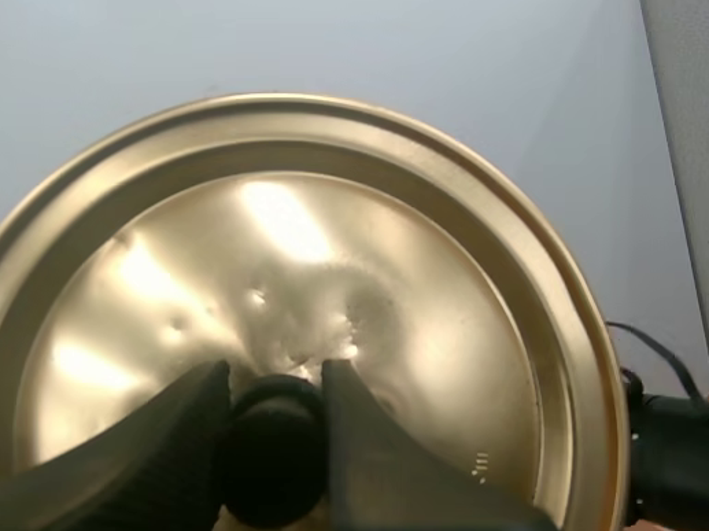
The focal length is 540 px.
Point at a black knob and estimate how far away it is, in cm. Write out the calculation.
Position in the image: (276, 458)
Edge pixels: (271, 375), (271, 528)
Size in the image = 528 - 375 = 153 px
True size: about 3.3 cm
Distance from the camera = focal length * true size / size in the image = 540 * 3.3 / 153 = 11.6 cm
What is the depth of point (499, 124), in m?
0.58
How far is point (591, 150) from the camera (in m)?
0.64
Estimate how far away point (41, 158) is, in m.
0.41
